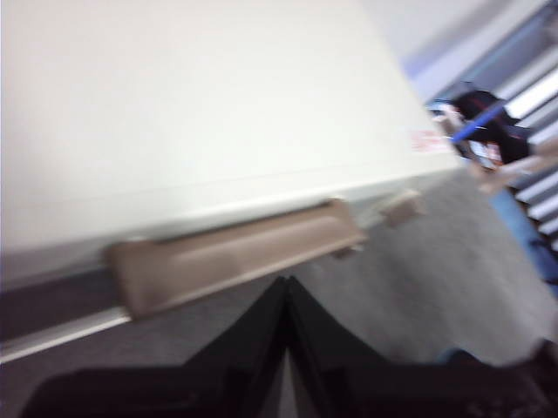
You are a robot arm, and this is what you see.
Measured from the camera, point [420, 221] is six hundred forty-one millimetres away.
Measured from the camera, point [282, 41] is two hundred fifty-seven millimetres away.
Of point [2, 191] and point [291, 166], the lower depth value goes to point [2, 191].
